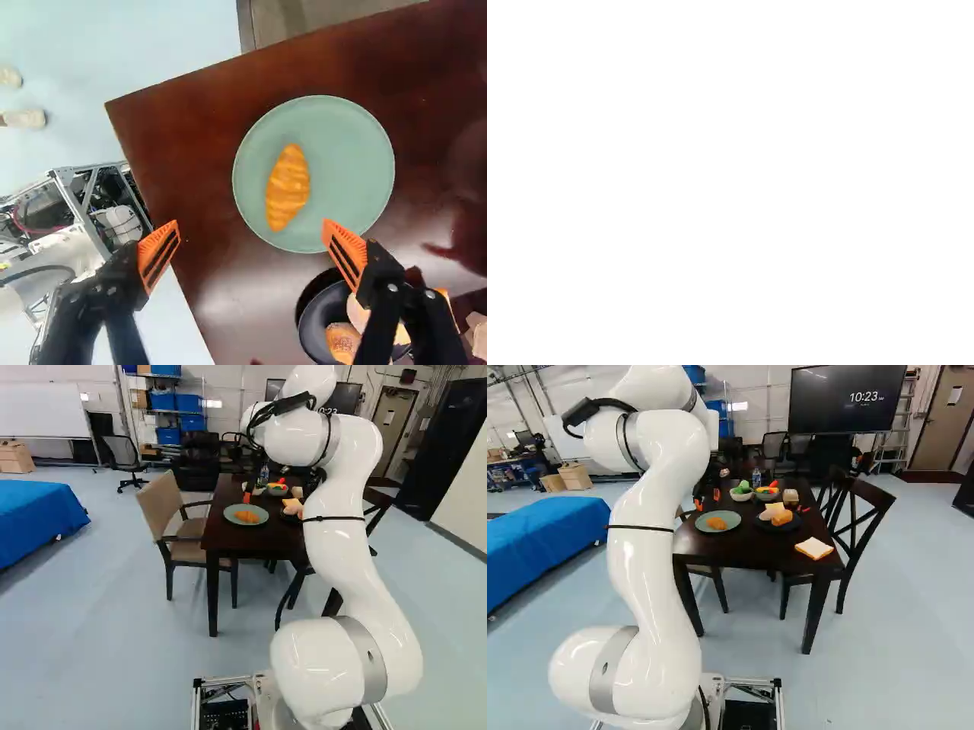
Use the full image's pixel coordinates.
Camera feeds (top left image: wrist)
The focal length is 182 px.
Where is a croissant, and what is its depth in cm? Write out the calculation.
Location: (289, 187)
Endpoints: (287, 145), (287, 224)
Size in the image = 224 − 145 = 79 px
Actual size ≈ 12.6 cm
Distance = focal length × actual size / size in the image = 182 × 12.6 / 79 = 29.0 cm
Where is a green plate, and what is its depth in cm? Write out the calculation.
Location: (354, 164)
Endpoints: (237, 208), (388, 138)
Size in the image = √((388 − 237)² + (208 − 138)²) = 166 px
Actual size ≈ 26.0 cm
Distance = focal length × actual size / size in the image = 182 × 26.0 / 166 = 28.5 cm
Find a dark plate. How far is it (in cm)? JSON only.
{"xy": [313, 334], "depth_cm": 38.2}
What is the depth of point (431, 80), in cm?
26.7
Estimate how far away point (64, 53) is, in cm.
93.2
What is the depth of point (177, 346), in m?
1.336
